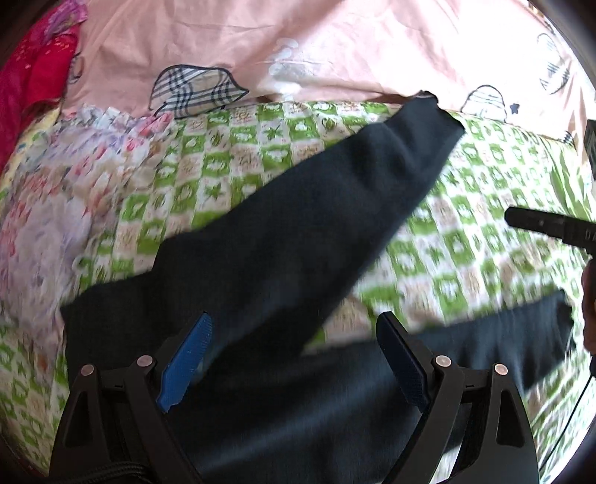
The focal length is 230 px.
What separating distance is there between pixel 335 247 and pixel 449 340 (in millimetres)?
148

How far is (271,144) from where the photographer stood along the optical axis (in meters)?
0.278

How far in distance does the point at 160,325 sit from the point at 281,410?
0.123m

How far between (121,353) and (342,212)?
270 mm

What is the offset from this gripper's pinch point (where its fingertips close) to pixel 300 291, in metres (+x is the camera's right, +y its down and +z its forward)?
(0.007, 0.002, 0.071)

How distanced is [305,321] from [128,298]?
17.6 centimetres

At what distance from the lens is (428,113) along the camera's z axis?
27.0 centimetres

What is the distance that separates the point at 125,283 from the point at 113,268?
1.94 inches

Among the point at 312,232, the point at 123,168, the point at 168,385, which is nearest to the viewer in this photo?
the point at 168,385

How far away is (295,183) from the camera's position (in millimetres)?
239

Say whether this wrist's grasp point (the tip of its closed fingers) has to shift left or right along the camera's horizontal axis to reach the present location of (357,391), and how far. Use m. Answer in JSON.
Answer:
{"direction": "right", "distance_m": 0.050}

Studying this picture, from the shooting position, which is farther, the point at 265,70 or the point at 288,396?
the point at 265,70

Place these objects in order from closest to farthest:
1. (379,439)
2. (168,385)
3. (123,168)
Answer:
(168,385) < (379,439) < (123,168)

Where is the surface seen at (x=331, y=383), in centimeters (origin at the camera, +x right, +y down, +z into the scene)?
(2.9, 10.0, 15.0)

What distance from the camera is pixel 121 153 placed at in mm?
259

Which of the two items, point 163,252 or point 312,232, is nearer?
point 163,252

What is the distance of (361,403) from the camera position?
14.6cm

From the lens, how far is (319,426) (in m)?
0.137

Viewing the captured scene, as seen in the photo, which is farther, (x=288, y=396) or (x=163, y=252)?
(x=163, y=252)

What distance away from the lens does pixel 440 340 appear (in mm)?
168

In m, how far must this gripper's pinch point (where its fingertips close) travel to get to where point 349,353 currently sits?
0.069

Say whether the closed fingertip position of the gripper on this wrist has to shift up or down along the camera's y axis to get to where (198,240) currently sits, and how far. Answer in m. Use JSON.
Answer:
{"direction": "up", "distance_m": 0.043}

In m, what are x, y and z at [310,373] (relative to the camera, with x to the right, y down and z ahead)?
(0.013, 0.092, 0.154)

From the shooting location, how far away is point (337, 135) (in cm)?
27.4

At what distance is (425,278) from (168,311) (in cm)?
24.5

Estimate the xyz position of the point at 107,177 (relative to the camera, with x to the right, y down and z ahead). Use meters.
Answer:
(-0.272, -0.106, 0.244)

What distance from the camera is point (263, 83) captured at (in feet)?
0.853
